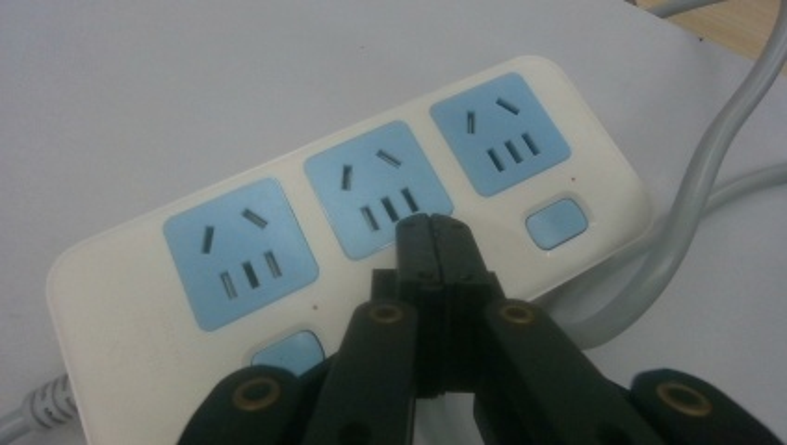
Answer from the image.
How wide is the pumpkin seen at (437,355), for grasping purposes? Not in frame
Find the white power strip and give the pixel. (353,223)
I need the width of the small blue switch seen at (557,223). 11 mm
